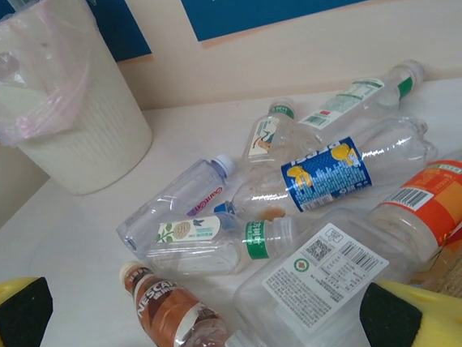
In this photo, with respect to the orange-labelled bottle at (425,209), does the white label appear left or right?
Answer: left
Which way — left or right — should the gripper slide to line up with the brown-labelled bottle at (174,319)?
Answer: left
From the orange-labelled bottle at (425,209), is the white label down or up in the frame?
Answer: down
